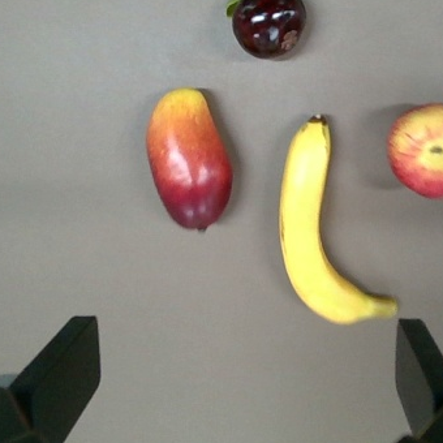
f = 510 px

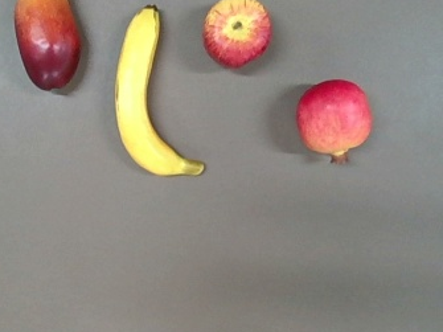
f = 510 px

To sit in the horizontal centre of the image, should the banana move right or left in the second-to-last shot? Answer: Left.
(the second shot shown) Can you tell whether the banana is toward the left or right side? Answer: Left.
